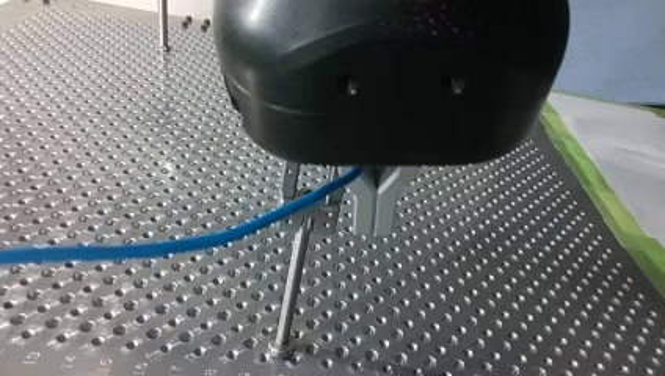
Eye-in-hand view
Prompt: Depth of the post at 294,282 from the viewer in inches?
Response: 10.7

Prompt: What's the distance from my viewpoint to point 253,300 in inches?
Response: 13.2

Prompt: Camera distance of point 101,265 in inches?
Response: 13.2

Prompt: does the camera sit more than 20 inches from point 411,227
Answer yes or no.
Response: no

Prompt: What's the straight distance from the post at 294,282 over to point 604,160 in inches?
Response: 21.8

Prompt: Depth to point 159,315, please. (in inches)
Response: 12.2

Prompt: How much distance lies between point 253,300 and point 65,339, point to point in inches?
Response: 4.6

